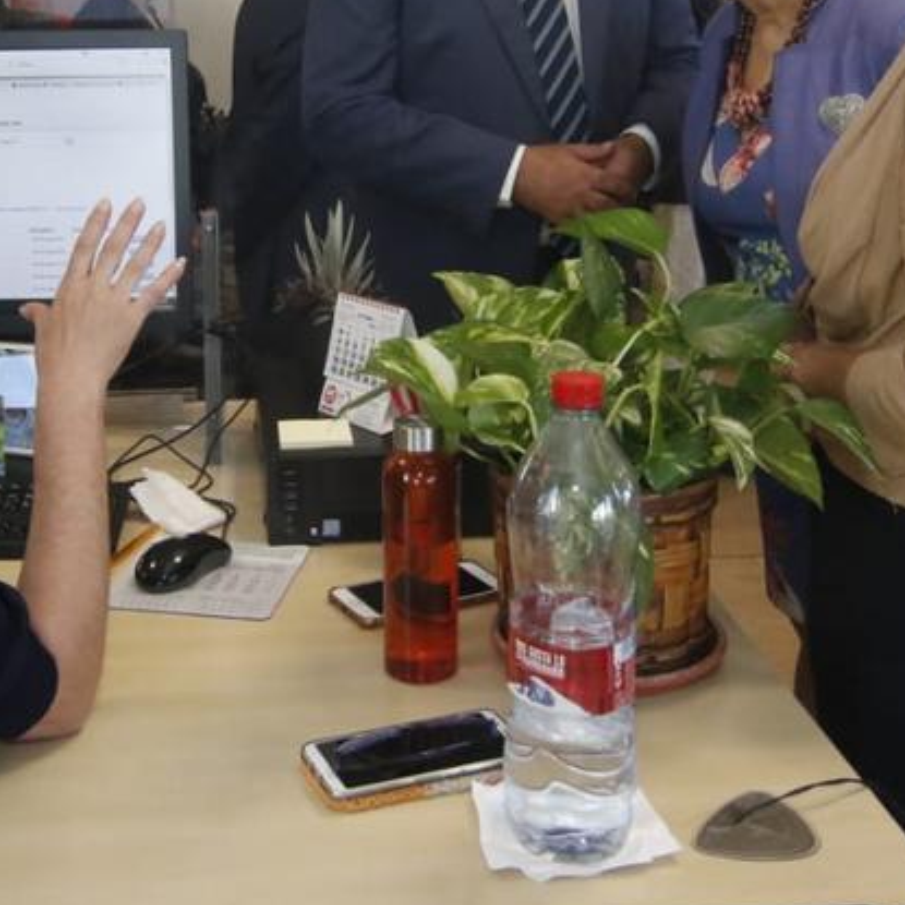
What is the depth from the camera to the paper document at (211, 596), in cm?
151.5
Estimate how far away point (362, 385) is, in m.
1.650
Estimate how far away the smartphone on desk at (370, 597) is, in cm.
147.6
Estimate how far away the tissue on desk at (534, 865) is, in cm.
107.5
